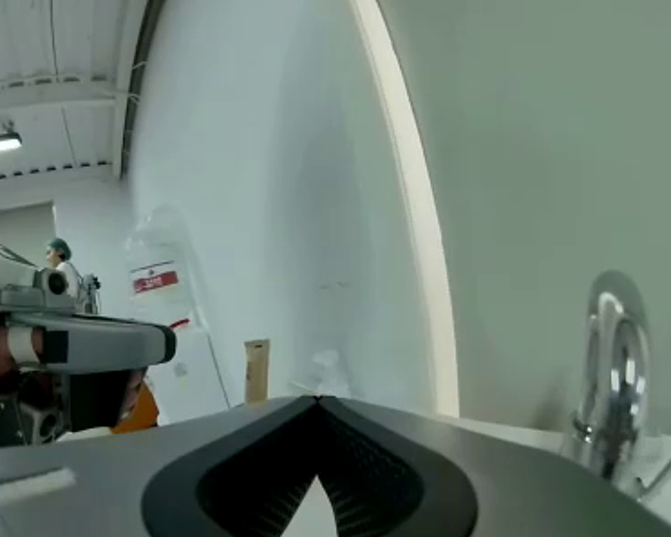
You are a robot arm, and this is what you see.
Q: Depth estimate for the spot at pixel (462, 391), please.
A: ~482 millimeters.
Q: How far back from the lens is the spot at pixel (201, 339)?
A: ~1103 millimeters.
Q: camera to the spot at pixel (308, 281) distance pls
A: ~499 millimeters.
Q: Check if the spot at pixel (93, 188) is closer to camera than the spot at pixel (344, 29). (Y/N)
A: N.
